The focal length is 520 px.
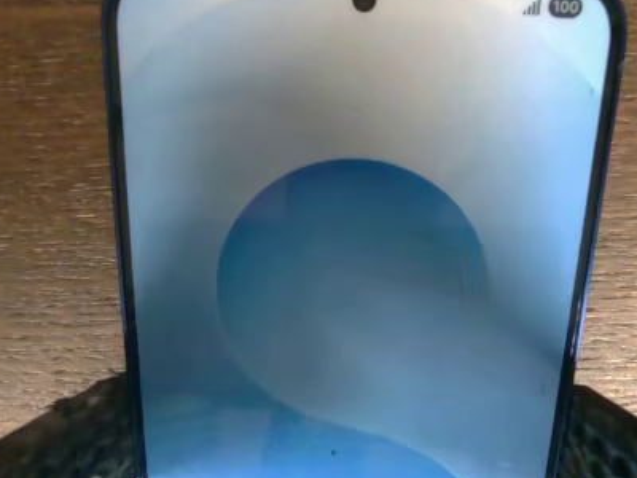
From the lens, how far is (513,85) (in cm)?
6.9

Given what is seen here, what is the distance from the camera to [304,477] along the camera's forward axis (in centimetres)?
9.0

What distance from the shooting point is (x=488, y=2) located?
0.217 ft

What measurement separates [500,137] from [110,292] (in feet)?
0.244

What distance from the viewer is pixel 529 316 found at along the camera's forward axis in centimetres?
7.9

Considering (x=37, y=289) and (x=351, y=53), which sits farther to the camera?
(x=37, y=289)

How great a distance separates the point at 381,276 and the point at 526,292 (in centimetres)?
2.3

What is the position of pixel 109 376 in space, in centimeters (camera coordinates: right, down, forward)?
(-4.0, 2.7, 10.4)

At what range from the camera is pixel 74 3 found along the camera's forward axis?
0.283 ft

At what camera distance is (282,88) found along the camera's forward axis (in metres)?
0.072

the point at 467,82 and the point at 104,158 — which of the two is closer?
the point at 467,82

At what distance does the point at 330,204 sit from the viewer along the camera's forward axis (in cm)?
7.6

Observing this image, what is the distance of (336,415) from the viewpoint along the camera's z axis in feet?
0.284

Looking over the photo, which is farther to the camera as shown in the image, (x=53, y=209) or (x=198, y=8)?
(x=53, y=209)

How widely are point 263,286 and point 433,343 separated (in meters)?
0.028

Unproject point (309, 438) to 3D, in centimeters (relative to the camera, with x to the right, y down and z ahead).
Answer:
(-0.1, 3.4, 8.8)

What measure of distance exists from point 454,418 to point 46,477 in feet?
0.199

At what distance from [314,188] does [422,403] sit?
4.0cm

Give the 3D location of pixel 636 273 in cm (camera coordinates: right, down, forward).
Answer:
(5.9, 0.6, 9.1)

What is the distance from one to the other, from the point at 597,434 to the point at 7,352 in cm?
10.9

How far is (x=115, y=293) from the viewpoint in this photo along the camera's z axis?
99mm
